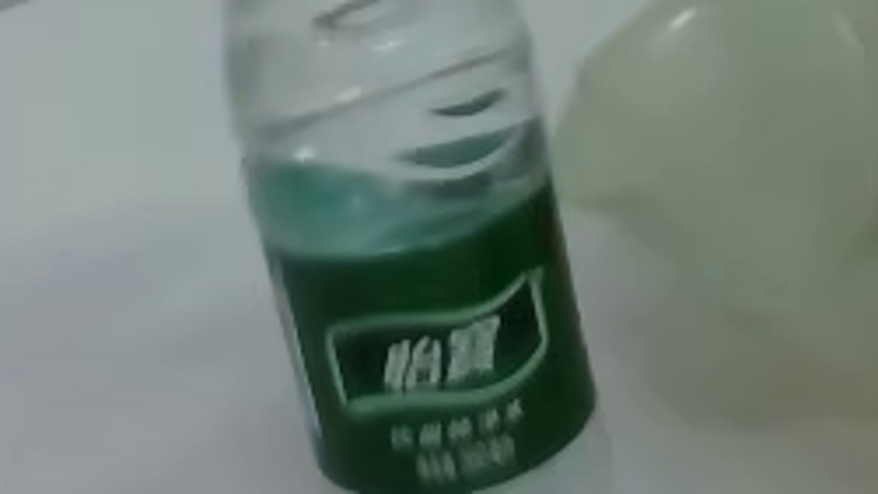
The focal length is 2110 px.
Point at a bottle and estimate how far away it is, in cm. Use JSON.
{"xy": [383, 57], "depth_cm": 39.4}
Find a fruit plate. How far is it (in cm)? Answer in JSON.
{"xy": [725, 131], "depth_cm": 55.4}
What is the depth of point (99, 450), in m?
0.522
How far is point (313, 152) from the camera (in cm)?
39.9
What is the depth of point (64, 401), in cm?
55.0
